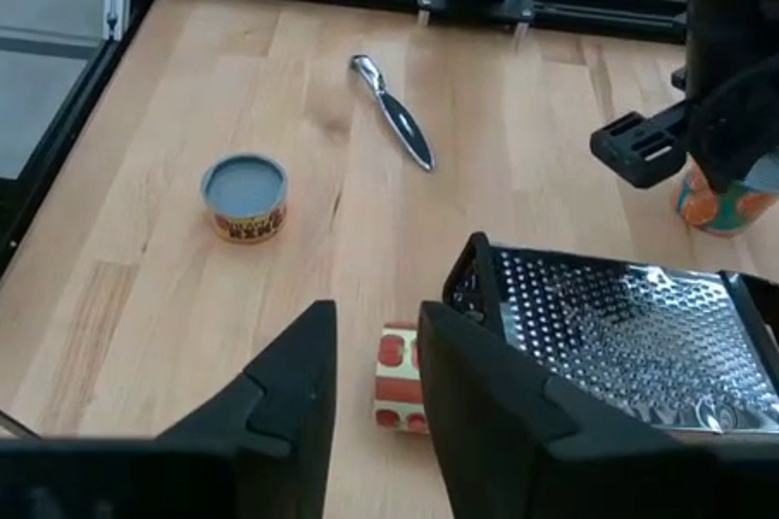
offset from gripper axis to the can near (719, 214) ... right: 11.6 inches, down: 3.1 inches
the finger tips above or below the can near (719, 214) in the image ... below
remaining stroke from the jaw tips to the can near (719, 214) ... 12.5 inches
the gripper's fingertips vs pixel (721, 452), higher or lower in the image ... higher
